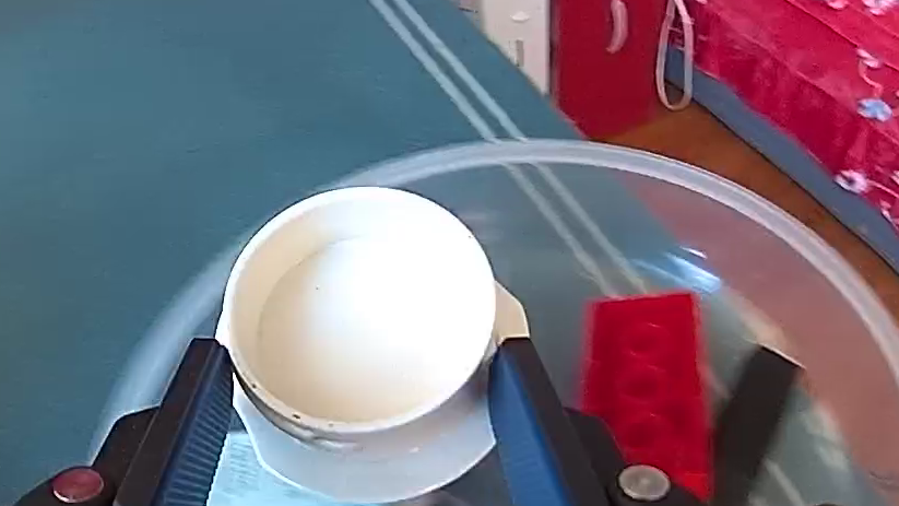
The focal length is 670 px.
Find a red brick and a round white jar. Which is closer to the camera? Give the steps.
Red brick: at (649, 376), depth ≈ 15.4 cm
Round white jar: at (361, 313), depth ≈ 12.1 cm
Comparison: 12.1 < 15.4
Closer to the camera: round white jar
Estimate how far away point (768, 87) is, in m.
1.091
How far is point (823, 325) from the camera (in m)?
0.161
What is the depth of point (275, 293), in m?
0.124
